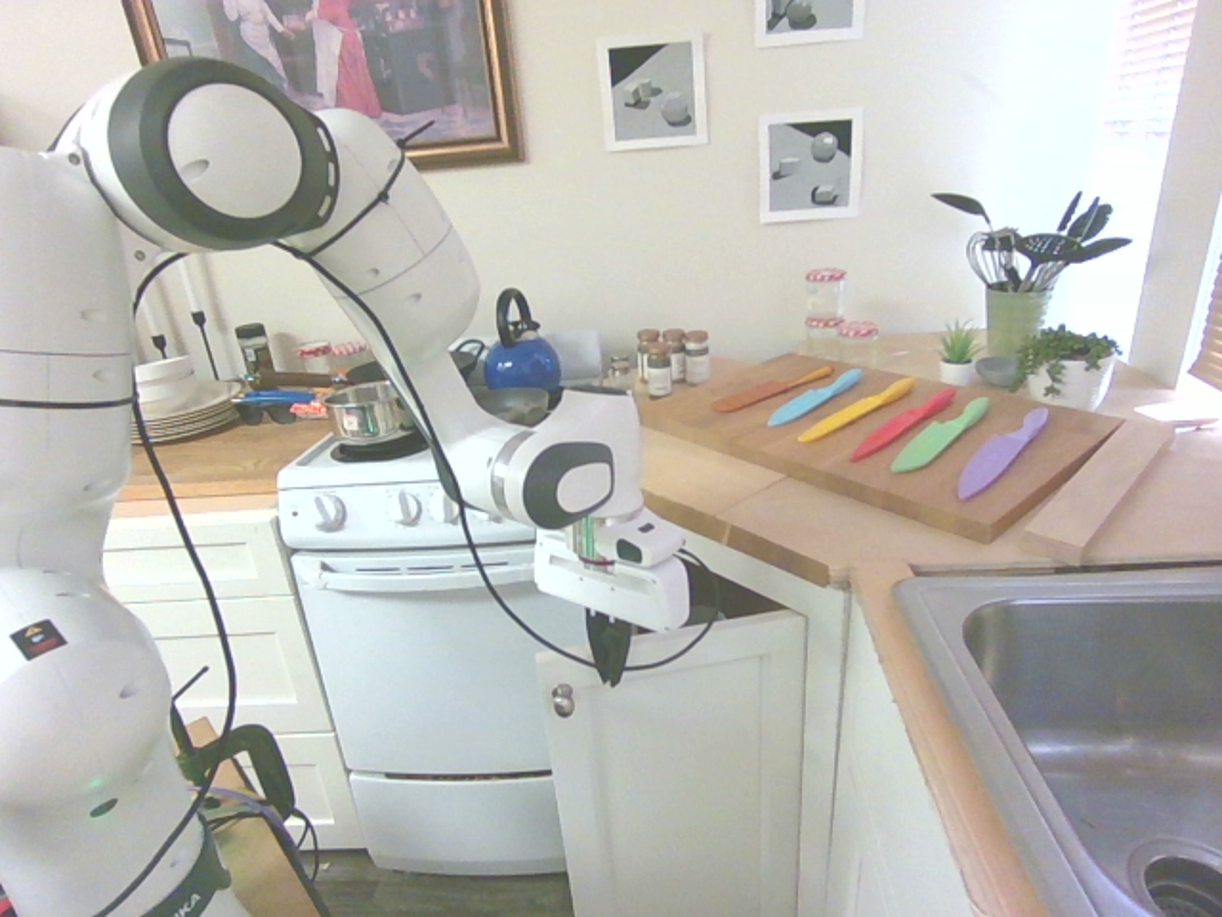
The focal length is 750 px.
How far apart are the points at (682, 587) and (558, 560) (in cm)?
15.9
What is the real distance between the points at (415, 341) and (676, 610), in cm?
38.8
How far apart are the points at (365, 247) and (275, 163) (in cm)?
11.4
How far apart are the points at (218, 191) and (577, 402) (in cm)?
40.3
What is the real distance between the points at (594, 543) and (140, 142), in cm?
52.7
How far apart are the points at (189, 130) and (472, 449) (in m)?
0.405
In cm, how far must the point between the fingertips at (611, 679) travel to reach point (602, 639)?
5.8
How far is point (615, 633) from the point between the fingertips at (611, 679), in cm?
7.3
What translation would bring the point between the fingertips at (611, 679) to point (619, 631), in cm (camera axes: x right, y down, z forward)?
0.9, -6.5, -4.1
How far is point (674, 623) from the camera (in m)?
0.781
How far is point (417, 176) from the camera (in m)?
0.539
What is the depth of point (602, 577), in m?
0.830
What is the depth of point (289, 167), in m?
0.418
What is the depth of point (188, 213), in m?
0.399
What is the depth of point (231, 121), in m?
0.393
